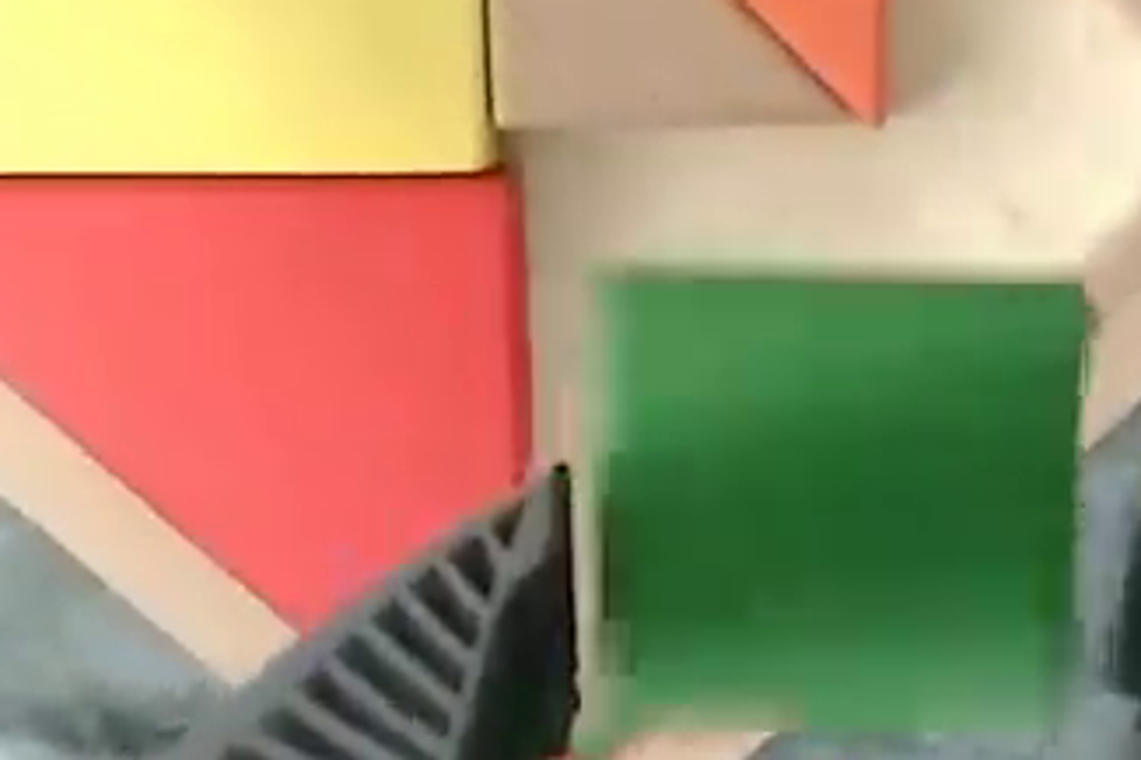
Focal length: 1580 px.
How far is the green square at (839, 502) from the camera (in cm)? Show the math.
Real span ≈ 3.4 cm
Edge pixels: (833, 726), (845, 281)
Span in pixels = √((845 - 833)² + (726 - 281)²) = 445 px
Depth = focal length × real span / span in pixels = 1580 × 3.4 / 445 = 12.1 cm
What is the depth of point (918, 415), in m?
0.116
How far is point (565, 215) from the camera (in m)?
0.158
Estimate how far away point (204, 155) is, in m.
0.149
